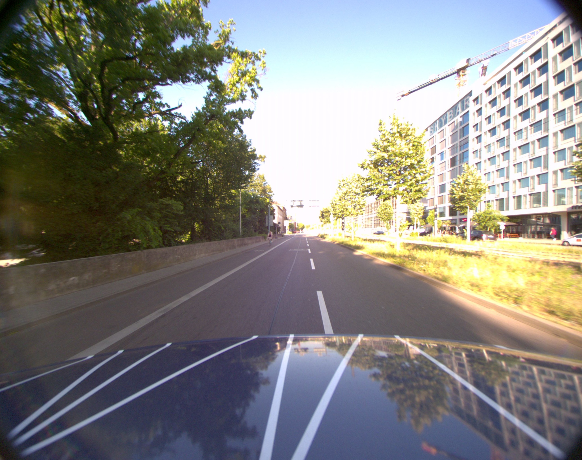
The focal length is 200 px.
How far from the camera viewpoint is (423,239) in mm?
24489

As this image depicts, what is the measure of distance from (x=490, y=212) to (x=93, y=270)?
4586cm

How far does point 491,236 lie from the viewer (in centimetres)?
2351

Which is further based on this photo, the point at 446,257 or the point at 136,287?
the point at 446,257

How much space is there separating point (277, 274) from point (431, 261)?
6.06 m

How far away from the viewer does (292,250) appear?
17.0 metres

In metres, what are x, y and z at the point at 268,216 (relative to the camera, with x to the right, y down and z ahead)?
(-4.16, -2.74, 36.56)

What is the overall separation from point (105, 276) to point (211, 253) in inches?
261

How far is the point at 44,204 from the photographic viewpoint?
17.2 ft

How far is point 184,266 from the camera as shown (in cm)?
934

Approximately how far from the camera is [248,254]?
1476 cm

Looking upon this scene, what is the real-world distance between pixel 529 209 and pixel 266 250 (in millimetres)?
44134

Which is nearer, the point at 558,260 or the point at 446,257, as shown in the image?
the point at 446,257

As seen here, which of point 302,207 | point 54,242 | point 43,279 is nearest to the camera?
point 43,279

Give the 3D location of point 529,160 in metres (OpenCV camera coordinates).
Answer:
(39.02, -11.70, 33.62)

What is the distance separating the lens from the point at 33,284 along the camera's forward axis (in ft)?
14.1

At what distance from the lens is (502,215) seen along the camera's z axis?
32.1 meters

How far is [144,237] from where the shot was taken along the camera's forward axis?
26.4 feet

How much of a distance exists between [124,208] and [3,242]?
9.64 feet

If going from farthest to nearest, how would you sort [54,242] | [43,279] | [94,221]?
[94,221] → [54,242] → [43,279]

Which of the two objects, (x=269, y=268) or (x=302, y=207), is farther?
(x=302, y=207)

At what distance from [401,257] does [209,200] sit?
13126mm

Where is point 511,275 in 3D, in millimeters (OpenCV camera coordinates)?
(6013, 1170, 5603)
